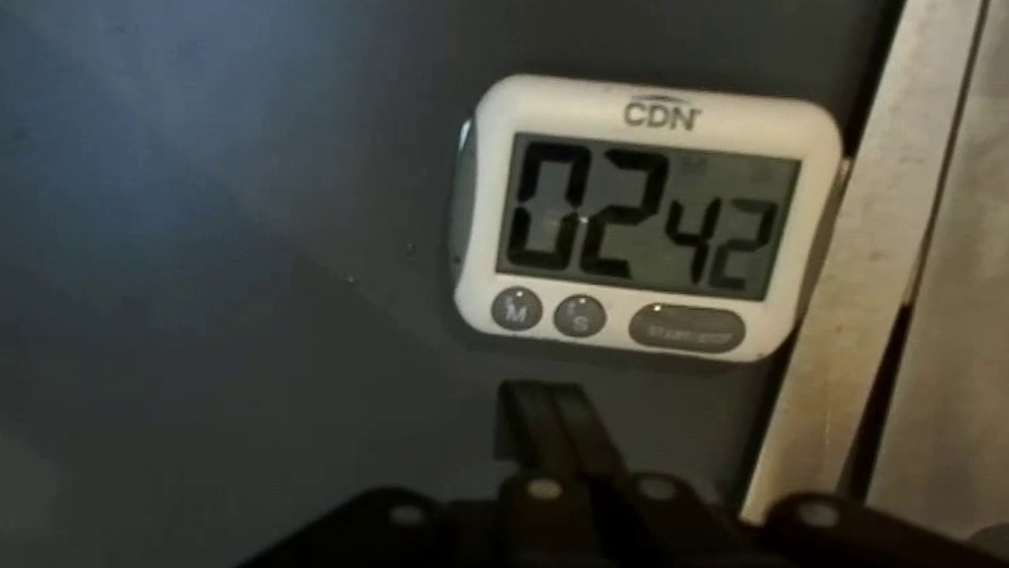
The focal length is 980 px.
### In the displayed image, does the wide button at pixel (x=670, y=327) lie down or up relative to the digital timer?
down

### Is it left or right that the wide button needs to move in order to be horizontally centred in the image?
left

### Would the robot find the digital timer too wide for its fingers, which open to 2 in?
yes

